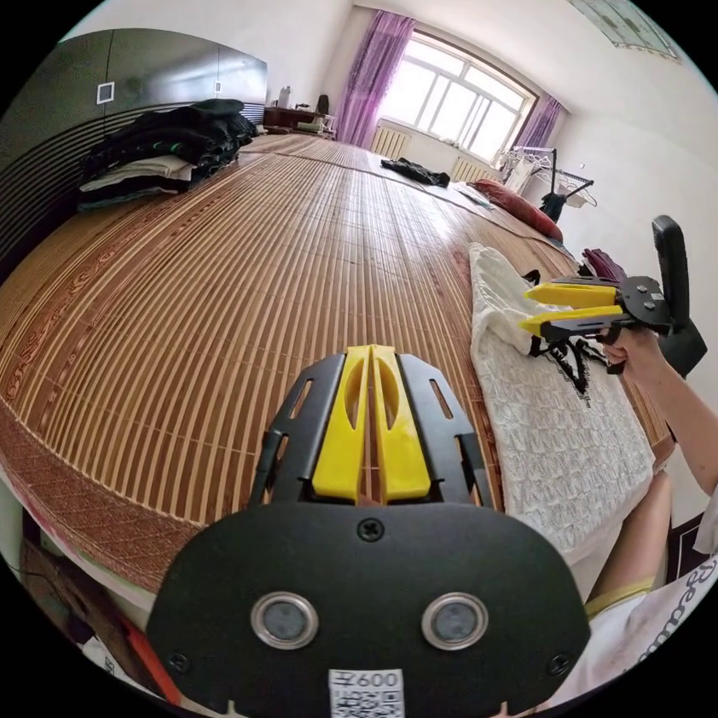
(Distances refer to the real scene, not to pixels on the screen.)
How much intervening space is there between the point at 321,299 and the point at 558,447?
1.269ft

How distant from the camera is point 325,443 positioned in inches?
3.02

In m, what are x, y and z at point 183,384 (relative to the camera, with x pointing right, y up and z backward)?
(-0.158, -0.024, -0.184)

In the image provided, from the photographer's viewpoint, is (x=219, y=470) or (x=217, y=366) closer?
(x=219, y=470)

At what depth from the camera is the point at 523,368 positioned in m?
0.328

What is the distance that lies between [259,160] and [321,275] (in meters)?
0.709

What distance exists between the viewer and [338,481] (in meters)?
0.066

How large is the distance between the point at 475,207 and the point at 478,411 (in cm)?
120.5

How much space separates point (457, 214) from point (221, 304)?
0.898m

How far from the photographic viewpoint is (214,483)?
15.0cm

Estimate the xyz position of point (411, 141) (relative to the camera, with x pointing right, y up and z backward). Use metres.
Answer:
(0.879, 3.759, -3.054)

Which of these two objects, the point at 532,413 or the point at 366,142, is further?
the point at 366,142

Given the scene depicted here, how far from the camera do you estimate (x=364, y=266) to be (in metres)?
0.373

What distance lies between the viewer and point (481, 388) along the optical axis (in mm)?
286

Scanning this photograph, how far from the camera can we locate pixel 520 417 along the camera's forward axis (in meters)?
0.267

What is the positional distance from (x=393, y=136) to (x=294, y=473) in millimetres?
4889

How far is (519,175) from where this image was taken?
239.6cm

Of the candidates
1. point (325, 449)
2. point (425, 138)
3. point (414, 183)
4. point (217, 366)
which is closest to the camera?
point (325, 449)

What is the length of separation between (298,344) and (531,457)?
0.305 metres

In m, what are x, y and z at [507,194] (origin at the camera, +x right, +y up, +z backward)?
(1.002, 1.101, -1.198)

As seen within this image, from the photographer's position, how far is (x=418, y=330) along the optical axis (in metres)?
0.318

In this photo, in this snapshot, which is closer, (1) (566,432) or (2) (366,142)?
(1) (566,432)

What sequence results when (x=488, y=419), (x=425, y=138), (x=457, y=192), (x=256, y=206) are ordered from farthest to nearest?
1. (x=425, y=138)
2. (x=457, y=192)
3. (x=256, y=206)
4. (x=488, y=419)
